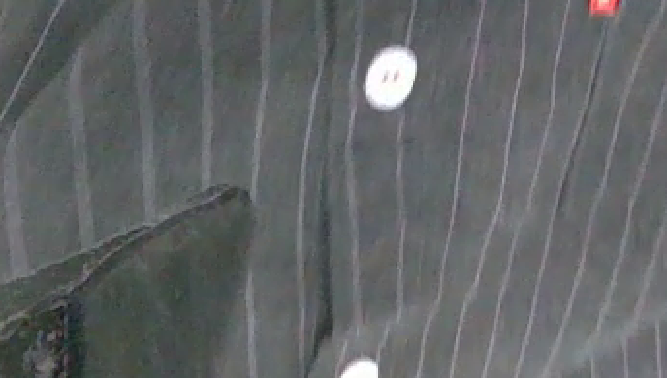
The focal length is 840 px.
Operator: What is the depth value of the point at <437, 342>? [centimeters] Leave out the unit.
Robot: 22.9
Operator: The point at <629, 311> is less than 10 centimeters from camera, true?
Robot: No
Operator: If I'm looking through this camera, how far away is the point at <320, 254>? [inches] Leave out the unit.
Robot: 7.9
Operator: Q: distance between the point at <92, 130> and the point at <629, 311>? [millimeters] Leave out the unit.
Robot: 155
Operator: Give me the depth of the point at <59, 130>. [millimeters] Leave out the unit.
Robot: 192
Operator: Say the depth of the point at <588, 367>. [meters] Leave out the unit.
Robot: 0.264
